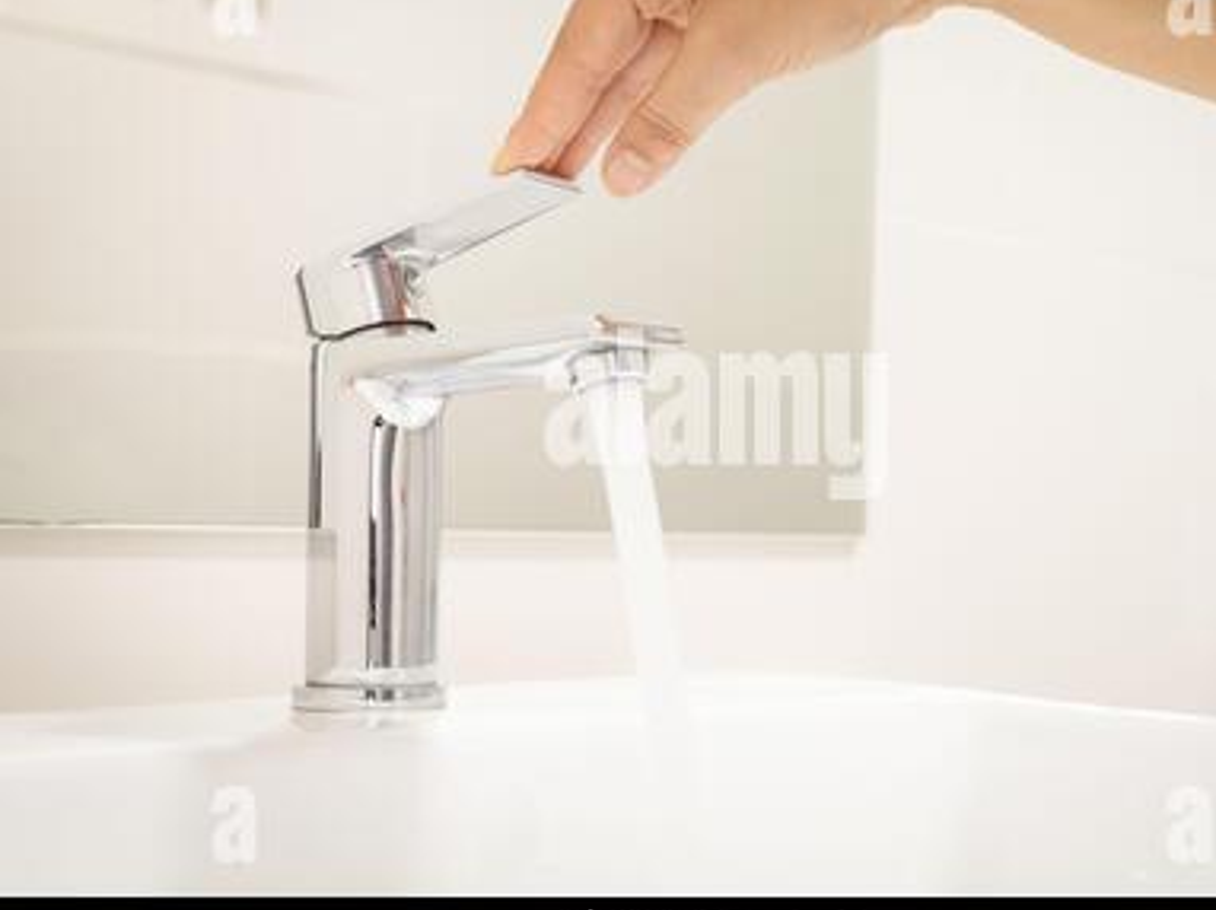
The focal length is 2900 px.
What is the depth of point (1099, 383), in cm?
130.2
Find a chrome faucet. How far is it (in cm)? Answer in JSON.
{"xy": [402, 437], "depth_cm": 92.6}
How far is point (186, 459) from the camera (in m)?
0.991
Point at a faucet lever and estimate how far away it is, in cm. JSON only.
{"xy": [415, 256], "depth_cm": 91.3}
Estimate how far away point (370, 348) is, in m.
0.917
